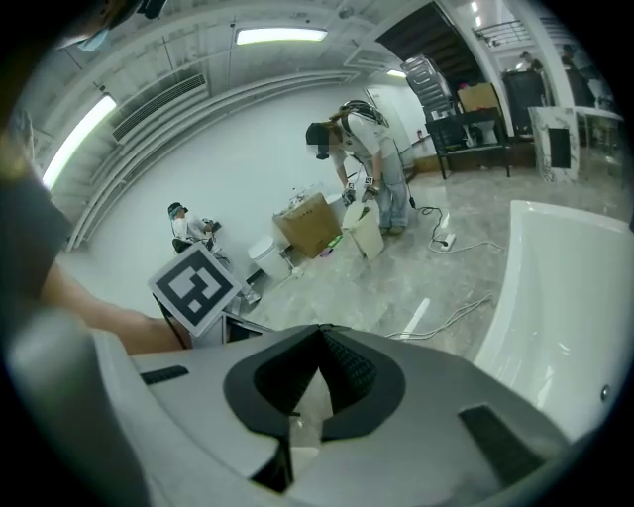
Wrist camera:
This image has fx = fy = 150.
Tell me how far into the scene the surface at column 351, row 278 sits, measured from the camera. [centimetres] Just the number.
126
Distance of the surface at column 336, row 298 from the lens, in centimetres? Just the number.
116
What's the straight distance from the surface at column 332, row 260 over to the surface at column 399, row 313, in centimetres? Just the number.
95
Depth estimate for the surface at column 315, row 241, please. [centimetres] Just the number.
186
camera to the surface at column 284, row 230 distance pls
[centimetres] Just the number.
215
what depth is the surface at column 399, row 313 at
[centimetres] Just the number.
78
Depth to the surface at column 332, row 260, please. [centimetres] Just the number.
164
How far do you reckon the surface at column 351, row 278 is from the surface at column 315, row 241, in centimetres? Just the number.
78
